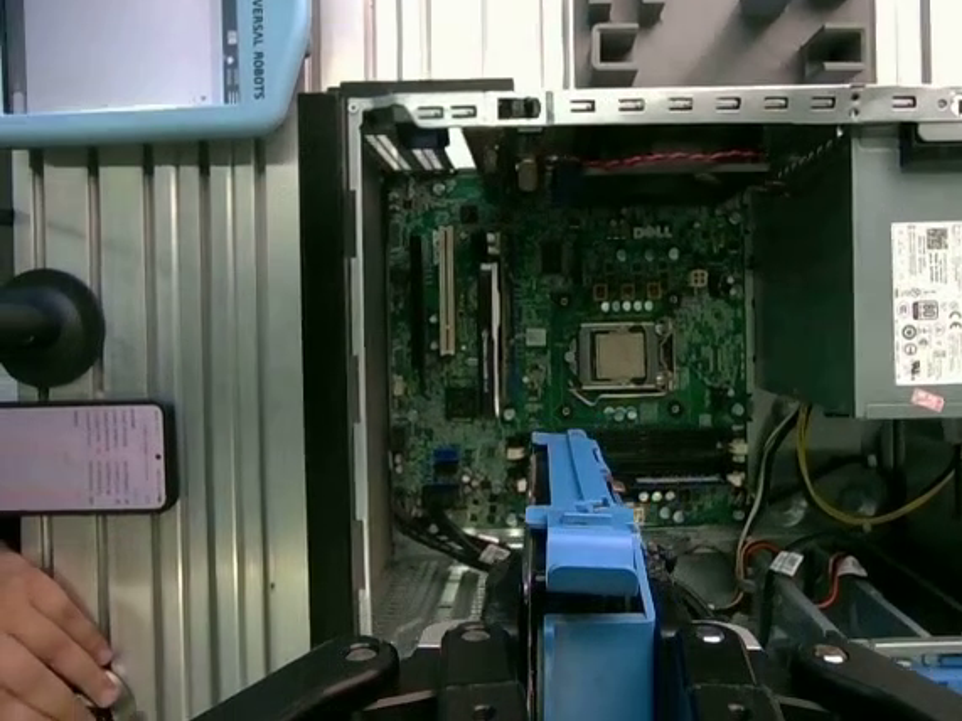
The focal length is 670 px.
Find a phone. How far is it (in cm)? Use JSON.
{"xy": [73, 455], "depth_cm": 46.0}
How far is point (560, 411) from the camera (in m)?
0.455
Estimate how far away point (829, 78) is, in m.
0.438
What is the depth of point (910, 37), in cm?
47.2
